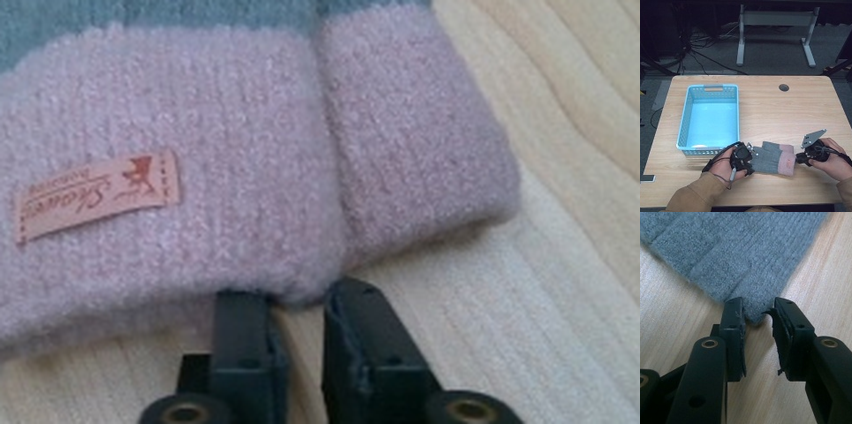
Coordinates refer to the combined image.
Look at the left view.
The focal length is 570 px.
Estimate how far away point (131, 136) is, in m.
0.09
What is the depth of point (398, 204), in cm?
11.9
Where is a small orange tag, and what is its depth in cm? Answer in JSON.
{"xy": [100, 198], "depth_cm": 9.1}
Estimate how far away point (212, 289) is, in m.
0.09
